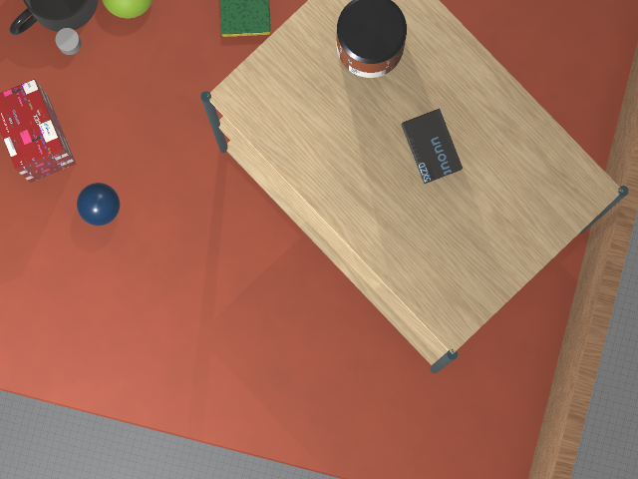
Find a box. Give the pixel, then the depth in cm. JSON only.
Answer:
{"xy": [432, 146], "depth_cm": 276.2}

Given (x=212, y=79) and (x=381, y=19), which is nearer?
(x=381, y=19)

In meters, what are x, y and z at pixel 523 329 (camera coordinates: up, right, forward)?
(-0.115, 0.261, 3.243)

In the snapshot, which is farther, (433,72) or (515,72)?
(515,72)

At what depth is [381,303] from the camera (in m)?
3.233

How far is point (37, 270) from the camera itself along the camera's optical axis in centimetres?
325.2

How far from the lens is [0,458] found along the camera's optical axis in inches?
161.12

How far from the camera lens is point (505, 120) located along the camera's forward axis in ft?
9.146

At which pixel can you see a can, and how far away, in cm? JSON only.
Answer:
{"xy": [371, 37], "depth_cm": 268.5}

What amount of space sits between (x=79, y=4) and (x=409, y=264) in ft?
2.377

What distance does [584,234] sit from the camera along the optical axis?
325.3cm

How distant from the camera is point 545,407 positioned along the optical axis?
10.614 ft

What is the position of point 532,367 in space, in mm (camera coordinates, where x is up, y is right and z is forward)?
(-163, 272, 3239)

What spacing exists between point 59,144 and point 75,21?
0.663 feet

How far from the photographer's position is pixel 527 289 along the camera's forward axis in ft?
10.655

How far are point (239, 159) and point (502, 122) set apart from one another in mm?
552

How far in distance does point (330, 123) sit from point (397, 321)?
0.507 metres

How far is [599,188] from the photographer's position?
109.49 inches

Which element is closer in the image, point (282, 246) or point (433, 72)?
point (433, 72)
